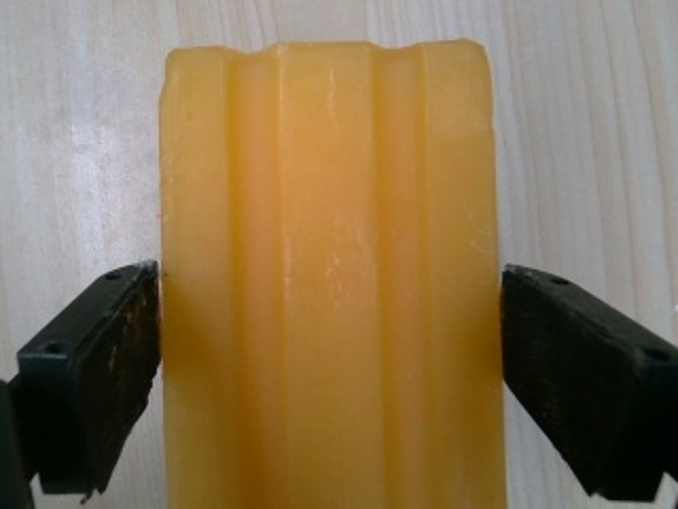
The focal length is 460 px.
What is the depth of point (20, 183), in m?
0.183
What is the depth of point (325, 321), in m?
0.083
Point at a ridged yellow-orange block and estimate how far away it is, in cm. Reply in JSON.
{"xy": [333, 334], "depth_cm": 8.3}
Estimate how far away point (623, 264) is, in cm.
17.9
